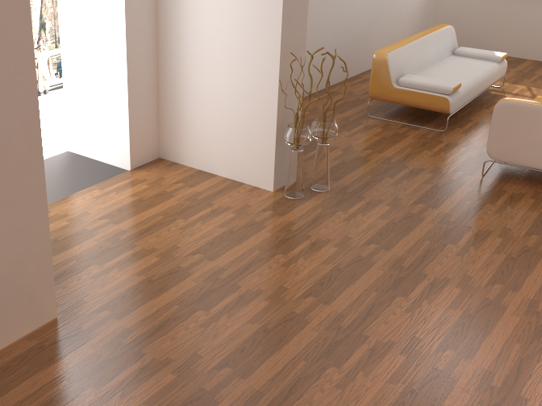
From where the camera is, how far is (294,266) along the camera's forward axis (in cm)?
435

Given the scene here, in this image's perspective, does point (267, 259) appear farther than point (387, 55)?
No

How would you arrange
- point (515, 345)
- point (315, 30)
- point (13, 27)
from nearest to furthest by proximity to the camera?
point (13, 27) < point (515, 345) < point (315, 30)

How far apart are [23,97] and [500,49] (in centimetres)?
821

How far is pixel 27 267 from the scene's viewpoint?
136 inches

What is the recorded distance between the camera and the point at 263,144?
5.26 meters

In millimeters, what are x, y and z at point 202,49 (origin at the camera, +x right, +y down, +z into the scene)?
(-508, -1143, 5280)

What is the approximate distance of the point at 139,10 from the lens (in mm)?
5230

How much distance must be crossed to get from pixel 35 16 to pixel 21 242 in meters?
4.34

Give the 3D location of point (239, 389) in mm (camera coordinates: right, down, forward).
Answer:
(-143, 854, 3288)

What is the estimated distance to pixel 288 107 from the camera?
5218mm

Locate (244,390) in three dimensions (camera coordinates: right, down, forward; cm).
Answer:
(-12, 86, 329)

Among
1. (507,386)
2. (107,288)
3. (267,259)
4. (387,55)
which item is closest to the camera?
(507,386)

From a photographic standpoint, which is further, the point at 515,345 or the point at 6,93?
the point at 515,345

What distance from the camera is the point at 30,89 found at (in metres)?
3.18

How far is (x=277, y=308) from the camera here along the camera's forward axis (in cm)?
391

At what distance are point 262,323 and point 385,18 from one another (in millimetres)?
6124

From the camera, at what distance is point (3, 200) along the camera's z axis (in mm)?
3224

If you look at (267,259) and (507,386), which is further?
(267,259)

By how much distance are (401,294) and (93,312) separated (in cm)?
172

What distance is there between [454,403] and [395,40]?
6.89 m

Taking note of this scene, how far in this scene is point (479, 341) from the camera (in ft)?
12.3

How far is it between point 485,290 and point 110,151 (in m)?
3.06
